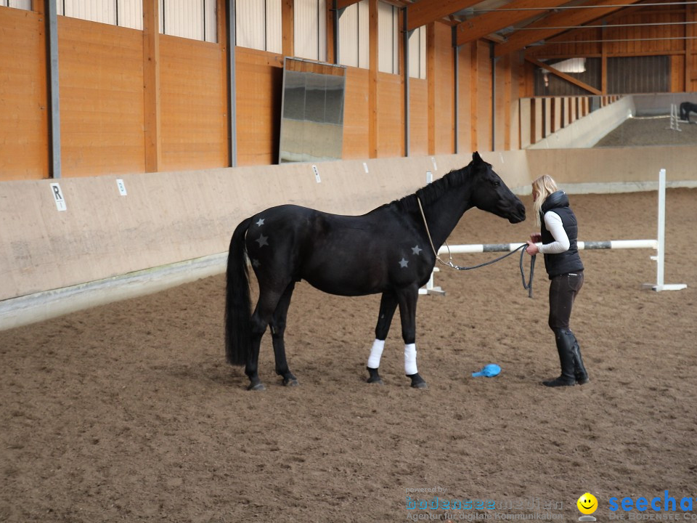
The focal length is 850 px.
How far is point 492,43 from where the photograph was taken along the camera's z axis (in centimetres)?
2402

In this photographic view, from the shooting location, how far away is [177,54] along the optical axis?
1069 centimetres

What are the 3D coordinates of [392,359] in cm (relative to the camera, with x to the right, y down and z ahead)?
(35, 78, 672)

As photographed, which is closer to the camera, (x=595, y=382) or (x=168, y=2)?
(x=595, y=382)

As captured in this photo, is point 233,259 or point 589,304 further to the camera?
point 589,304

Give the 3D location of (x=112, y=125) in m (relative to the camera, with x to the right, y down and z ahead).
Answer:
(-2.65, -1.53, 9.52)

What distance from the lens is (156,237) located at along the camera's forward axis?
9.36 m

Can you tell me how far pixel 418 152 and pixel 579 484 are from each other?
15.3 metres

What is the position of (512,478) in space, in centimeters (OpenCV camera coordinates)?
(82, 108, 423)

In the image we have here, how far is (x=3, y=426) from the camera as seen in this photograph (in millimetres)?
5040

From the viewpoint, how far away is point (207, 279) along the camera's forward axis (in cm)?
1017

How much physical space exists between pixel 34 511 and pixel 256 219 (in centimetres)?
260

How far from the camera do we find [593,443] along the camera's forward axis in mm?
4746

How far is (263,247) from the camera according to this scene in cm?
578

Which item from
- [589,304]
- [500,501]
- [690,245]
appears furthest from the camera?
[690,245]

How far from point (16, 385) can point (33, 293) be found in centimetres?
192

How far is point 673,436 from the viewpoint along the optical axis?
4840 mm

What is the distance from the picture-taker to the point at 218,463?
4.45 metres

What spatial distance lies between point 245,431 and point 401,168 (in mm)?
11976

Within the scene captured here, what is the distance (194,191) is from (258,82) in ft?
9.93

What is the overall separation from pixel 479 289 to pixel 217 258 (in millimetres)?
3226

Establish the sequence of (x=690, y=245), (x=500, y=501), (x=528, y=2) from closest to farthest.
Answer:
1. (x=500, y=501)
2. (x=690, y=245)
3. (x=528, y=2)

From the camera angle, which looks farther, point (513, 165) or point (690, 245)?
point (513, 165)
